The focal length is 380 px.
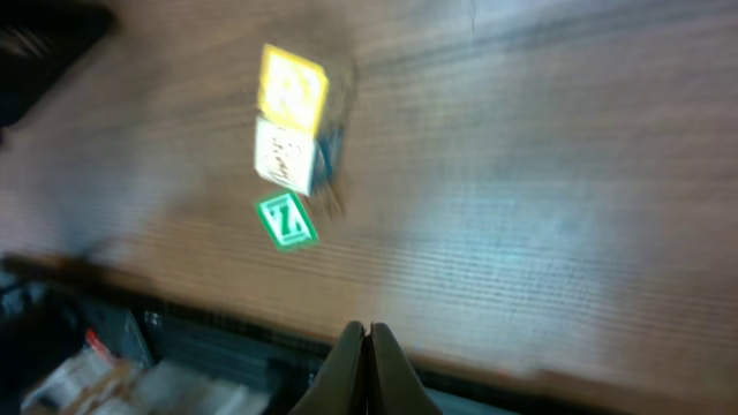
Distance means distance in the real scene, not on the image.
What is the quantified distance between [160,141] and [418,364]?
230mm

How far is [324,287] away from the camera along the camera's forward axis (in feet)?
0.822

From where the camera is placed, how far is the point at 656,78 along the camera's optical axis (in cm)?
13.7

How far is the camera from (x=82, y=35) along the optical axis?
0.207 m

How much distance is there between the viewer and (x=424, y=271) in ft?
0.699

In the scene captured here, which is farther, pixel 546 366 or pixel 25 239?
pixel 25 239

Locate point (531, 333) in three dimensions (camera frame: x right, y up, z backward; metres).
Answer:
(0.090, -0.070, -0.202)

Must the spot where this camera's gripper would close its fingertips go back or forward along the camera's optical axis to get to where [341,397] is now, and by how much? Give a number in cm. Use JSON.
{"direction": "back", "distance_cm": 3.6}

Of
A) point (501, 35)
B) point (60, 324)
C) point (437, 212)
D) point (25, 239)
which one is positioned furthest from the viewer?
point (25, 239)

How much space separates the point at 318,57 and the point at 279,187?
83 millimetres

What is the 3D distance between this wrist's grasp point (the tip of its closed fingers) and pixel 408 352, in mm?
163

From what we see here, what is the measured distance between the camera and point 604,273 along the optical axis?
0.569 feet

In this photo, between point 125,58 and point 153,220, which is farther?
point 153,220

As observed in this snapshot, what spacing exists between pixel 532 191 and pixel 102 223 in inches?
13.75

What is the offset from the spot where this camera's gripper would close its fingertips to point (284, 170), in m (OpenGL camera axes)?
(-0.040, 0.052, -0.089)

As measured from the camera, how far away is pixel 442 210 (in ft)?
0.635

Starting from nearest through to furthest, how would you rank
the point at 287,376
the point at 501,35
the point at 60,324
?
1. the point at 501,35
2. the point at 287,376
3. the point at 60,324

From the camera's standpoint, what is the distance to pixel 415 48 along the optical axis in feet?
0.545

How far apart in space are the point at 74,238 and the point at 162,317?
0.131 m

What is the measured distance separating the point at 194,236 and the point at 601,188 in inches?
10.44

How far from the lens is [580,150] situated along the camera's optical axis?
15.7cm

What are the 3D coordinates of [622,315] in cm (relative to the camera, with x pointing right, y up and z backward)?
(12.3, -5.3, -17.8)

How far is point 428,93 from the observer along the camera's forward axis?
172 millimetres

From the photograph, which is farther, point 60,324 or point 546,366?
point 60,324

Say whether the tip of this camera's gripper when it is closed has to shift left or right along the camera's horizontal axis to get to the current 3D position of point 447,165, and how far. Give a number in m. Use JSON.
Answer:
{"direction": "right", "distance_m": 0.040}

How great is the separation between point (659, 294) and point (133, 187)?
34.1 cm

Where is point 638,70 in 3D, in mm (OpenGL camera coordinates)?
(102, 50, -138)
